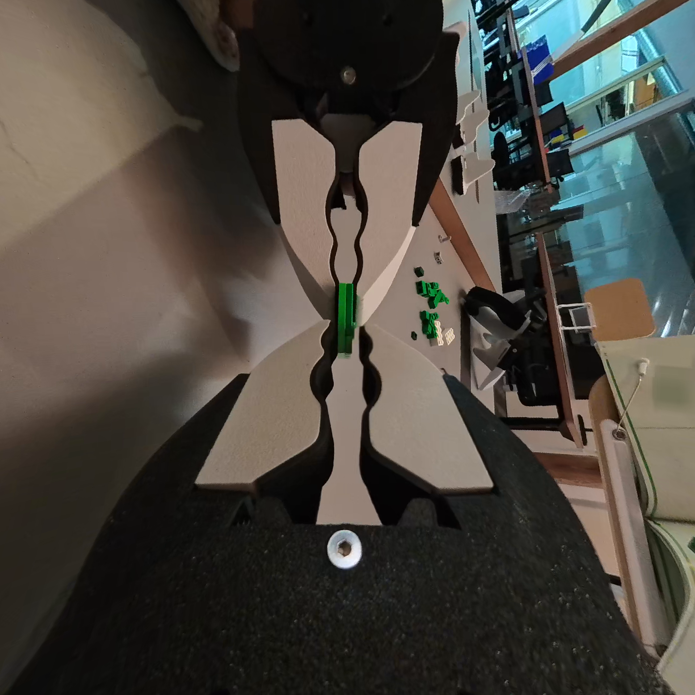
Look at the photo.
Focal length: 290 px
Prompt: What's the camera depth reading for point (176, 133)? Answer in a sentence.
Response: Looking through the camera, point (176, 133) is about 6.1 inches away.

Prompt: Say the depth of point (208, 303). Answer in a sentence.
Response: From the viewpoint of this photo, point (208, 303) is 6.0 inches away.

Prompt: What's the camera's distance to point (558, 441)? Answer in a sentence.
Response: Relative to the camera, point (558, 441) sits at a depth of 122.0 inches.

Prompt: At what distance from the camera does point (387, 36) appear? Answer in a sentence.
Response: The z-distance from the camera to point (387, 36) is 4.4 inches.

Prompt: between point (459, 67) and point (27, 526) which is further from camera
Answer in a sentence.
Response: Of point (459, 67) and point (27, 526), the one farther from the camera is point (459, 67).

